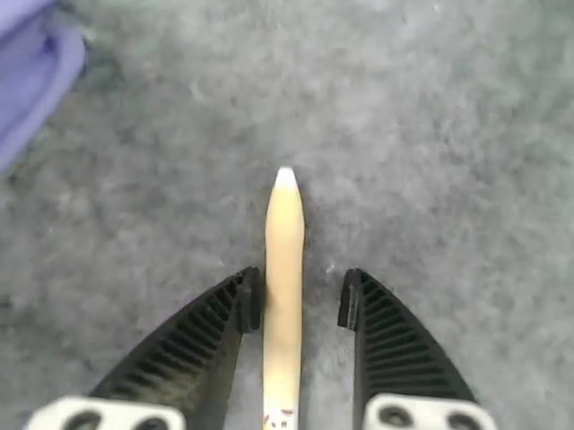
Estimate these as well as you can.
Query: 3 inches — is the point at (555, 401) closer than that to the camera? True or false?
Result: false
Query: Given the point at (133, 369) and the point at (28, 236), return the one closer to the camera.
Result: the point at (133, 369)
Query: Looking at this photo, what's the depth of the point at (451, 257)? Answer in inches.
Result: about 5 inches
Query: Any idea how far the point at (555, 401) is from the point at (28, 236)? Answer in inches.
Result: about 7 inches
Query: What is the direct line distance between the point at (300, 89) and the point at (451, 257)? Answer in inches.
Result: about 3 inches
